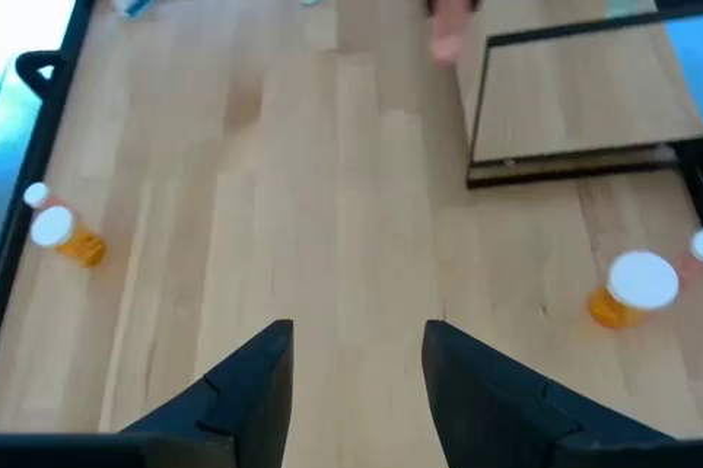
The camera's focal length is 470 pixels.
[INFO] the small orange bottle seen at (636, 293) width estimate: 1.8 in
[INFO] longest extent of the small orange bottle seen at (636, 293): 2.9 in
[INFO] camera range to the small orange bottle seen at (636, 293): 13.6 in
